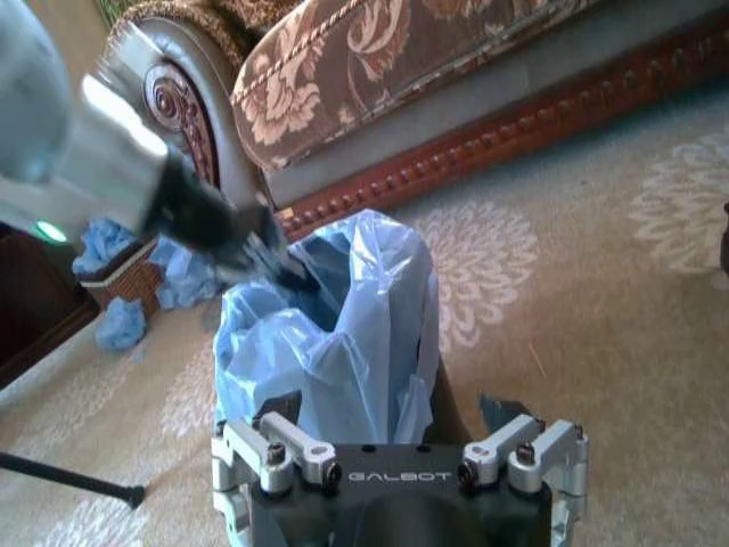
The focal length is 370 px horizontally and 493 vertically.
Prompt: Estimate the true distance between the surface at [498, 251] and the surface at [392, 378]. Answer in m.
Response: Roughly 0.532 meters.

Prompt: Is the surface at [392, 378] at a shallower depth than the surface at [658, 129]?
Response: yes

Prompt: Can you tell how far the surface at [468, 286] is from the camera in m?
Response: 0.725 meters.

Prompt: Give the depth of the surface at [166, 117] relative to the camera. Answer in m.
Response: It's 0.962 meters away.

